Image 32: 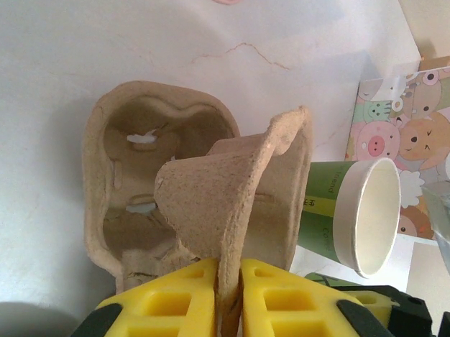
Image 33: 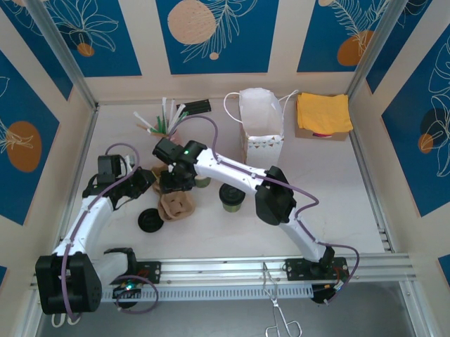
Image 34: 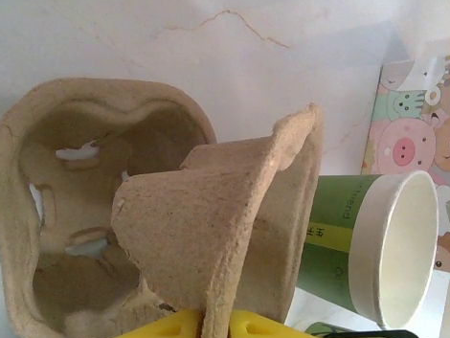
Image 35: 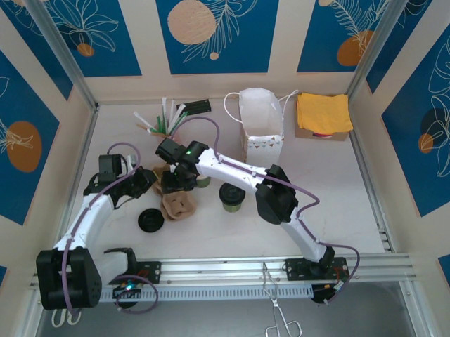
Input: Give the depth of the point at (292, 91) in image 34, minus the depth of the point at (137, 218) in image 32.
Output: 11.8 centimetres.
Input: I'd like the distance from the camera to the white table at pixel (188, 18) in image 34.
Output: Roughly 22.4 centimetres.
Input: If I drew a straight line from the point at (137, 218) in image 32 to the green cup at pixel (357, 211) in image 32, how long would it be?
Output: Roughly 14.0 centimetres.
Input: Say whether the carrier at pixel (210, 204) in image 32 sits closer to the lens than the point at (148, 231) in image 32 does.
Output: Yes.
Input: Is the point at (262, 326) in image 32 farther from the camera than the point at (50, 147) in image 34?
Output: No.
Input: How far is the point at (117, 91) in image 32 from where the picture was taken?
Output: Roughly 12.1 centimetres.
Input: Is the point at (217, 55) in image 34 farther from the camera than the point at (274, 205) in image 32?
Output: Yes.
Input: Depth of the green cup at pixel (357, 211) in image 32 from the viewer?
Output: Roughly 17.4 centimetres.
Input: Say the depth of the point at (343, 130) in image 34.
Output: Roughly 37.1 centimetres.
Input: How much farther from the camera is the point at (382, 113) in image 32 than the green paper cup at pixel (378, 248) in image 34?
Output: 20.9 centimetres.
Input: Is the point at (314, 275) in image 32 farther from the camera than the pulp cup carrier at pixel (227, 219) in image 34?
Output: Yes.
